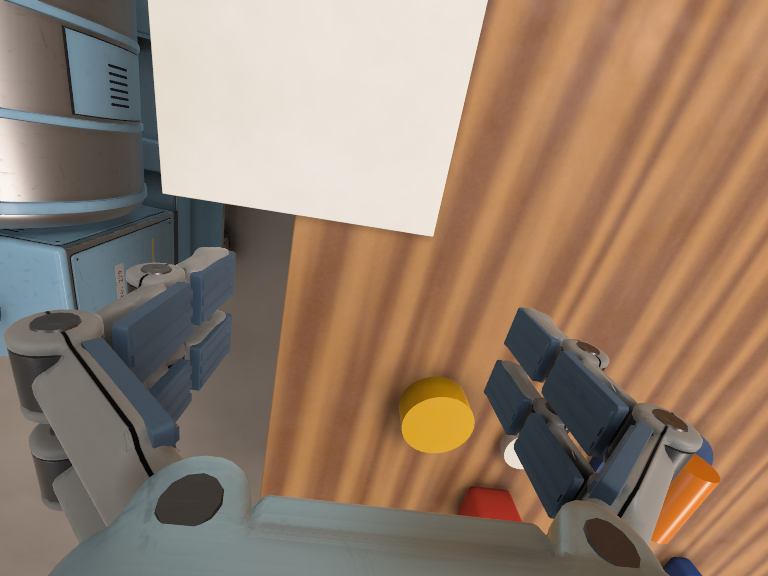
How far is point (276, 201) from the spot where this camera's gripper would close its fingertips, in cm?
19.4

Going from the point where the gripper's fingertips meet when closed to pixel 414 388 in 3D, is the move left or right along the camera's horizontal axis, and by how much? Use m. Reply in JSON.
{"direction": "right", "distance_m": 0.039}

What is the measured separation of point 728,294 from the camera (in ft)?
1.166

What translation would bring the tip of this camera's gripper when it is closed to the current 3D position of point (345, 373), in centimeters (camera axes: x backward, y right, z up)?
(-22.2, -3.8, -7.7)

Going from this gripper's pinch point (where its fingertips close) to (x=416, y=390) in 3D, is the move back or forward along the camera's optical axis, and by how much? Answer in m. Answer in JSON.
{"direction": "forward", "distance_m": 0.218}

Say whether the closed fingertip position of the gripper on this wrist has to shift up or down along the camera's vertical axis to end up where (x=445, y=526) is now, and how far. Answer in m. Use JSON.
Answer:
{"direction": "down", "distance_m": 0.019}

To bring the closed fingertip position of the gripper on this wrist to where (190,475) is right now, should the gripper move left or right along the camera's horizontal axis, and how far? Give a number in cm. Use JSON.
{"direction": "left", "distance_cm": 2.2}

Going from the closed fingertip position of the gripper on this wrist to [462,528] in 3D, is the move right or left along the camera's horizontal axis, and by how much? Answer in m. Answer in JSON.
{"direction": "right", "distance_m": 0.017}

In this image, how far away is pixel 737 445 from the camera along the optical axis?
1.464ft

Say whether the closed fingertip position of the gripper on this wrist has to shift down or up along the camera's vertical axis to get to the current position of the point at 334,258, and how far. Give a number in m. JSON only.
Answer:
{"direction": "up", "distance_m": 0.046}

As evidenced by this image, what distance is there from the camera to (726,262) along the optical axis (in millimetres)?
341

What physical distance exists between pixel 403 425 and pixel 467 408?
7.1cm

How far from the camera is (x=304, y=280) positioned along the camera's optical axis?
0.325m

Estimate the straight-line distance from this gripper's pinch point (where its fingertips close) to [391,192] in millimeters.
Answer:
178

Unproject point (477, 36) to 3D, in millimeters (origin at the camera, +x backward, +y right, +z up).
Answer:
(-252, 71, 191)

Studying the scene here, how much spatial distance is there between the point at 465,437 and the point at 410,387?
0.267 feet

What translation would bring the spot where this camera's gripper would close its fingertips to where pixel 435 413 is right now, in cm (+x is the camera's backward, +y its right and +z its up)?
(-20.6, 6.0, -11.6)

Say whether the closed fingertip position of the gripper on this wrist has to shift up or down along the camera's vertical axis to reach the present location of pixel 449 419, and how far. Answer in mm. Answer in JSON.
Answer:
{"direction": "down", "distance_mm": 124}

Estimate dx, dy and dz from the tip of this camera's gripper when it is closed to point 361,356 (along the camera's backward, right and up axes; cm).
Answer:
(-21.4, -2.0, -5.7)

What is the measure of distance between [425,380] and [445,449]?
8.2 centimetres
